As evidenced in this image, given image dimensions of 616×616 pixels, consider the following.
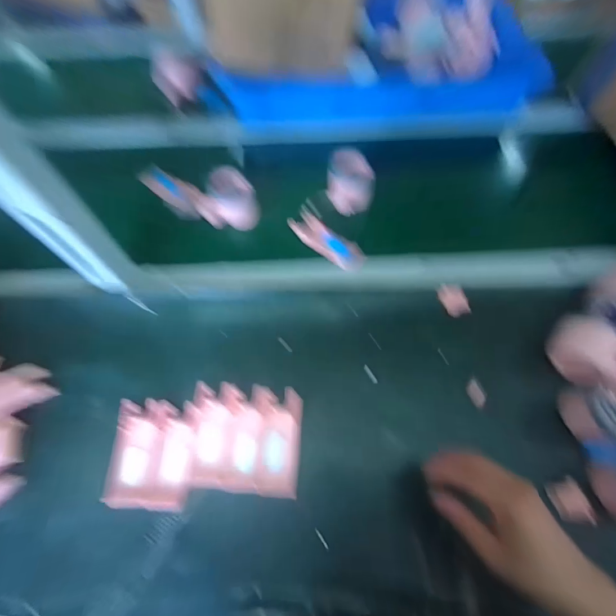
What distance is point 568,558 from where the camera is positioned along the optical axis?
0.716 feet

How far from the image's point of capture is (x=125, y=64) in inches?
33.59

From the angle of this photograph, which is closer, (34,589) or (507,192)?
(34,589)

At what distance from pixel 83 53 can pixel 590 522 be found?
1.277 meters

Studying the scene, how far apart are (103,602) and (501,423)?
45.3cm

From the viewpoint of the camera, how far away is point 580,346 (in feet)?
1.211

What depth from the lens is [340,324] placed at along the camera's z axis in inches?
16.90

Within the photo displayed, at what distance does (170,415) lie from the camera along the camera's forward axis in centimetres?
37.3

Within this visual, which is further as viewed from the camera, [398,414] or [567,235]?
[567,235]

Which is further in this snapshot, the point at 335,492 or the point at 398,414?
the point at 398,414

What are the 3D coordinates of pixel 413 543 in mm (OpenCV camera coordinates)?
(107, 241, 316)

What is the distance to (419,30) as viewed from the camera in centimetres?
71.0

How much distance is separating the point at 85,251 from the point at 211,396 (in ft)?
0.727

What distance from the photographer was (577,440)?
346mm

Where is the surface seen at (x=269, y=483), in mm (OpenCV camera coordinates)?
(-42, 192, 339)

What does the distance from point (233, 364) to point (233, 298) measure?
93 mm

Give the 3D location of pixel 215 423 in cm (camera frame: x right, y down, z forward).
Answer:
(-10.9, 13.7, 37.1)

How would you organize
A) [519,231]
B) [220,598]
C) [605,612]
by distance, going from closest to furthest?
[605,612]
[220,598]
[519,231]

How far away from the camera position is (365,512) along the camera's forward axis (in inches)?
13.17

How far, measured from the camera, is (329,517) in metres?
0.334

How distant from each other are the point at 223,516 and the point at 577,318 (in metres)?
0.469

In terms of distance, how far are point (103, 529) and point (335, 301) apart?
36.2 cm

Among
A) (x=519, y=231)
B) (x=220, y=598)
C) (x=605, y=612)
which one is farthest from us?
(x=519, y=231)
